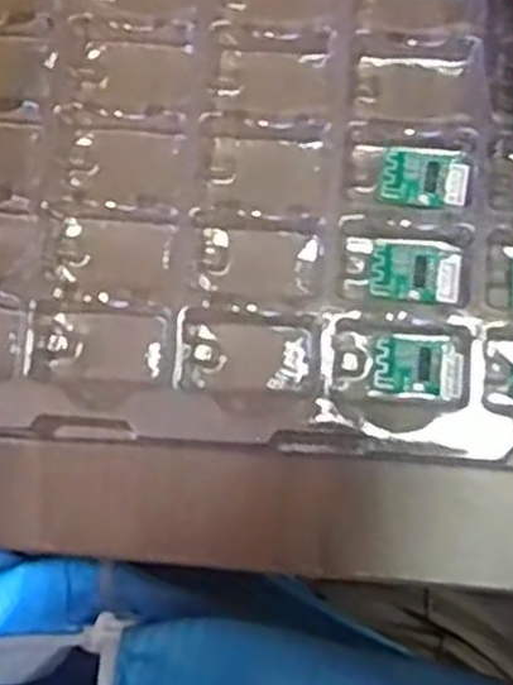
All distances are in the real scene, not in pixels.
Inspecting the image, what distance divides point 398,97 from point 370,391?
0.314 feet

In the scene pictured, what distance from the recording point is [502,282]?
0.305 metres

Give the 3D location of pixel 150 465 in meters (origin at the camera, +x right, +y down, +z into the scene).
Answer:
(-0.032, 0.037, 0.315)

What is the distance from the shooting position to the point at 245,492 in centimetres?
31.1

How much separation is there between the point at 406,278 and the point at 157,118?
9.2cm

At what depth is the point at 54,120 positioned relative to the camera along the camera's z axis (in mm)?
312

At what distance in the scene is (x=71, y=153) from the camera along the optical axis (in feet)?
1.029

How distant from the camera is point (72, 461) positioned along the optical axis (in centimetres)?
31.5

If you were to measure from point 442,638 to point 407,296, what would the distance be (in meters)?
0.251

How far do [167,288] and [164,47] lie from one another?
7.9 centimetres

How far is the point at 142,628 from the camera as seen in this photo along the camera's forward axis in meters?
0.311

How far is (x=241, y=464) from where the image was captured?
0.312 m

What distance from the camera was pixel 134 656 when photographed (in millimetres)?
299

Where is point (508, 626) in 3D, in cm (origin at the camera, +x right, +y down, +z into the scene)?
(12.4, 13.8, 49.9)

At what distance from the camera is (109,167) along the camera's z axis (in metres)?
0.320

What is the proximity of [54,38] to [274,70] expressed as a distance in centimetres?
7.2

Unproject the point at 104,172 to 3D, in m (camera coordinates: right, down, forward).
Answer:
(-0.049, -0.055, 0.320)
